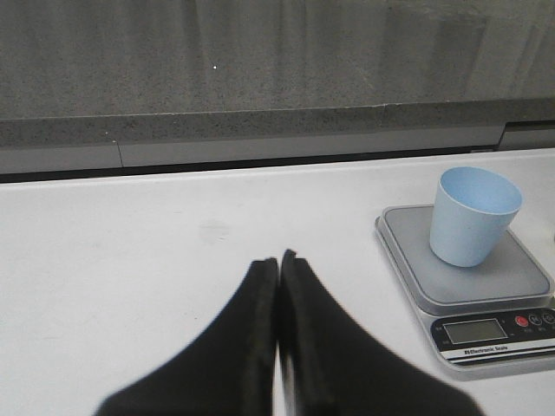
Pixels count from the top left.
- the cup actual length: 10 cm
